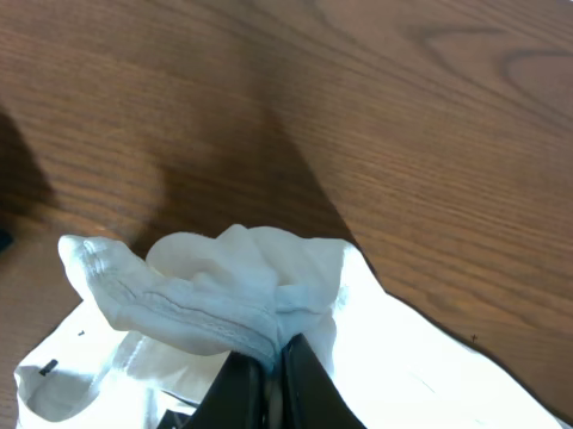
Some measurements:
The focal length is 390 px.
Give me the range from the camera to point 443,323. It's 0.327 m away.
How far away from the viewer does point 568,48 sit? Maybe 0.410 m.
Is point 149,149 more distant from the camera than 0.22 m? yes
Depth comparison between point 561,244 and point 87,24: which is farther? The more distant is point 561,244.
